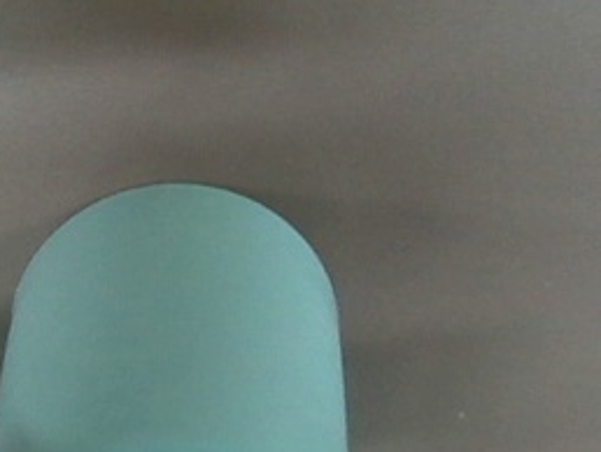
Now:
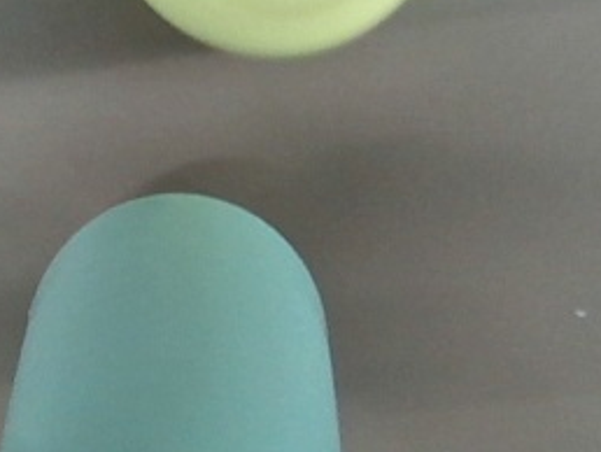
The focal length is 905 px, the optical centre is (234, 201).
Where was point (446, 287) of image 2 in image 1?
[462, 206]
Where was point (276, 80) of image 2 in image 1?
out of view
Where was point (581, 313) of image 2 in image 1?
out of view
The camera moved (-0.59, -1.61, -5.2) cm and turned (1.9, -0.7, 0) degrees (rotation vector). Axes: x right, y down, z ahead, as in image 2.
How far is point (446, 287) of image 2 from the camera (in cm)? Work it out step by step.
Same point in image 1: (462, 206)
Lens distortion: small
Corrected for the turn = (462, 206) rotated by (-1.9, 0.7, 0) degrees = (474, 236)
Disparity in y = 236 - 287 = -51 px
Pixels from centre = 236 - 201 = 35 px
Depth = (focal length · move down - pixels from centre · move ahead) / disparity = (905 · (-1.61) - 35 · (-5.2)) / (-51) = (-1457.05 - (-182)) / (-51) = -1275.05 / (-51) = 25.0 cm
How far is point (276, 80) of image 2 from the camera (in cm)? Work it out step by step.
Same point in image 1: out of view, so can't triangulate
Estimated depth ≈ 23.1 cm
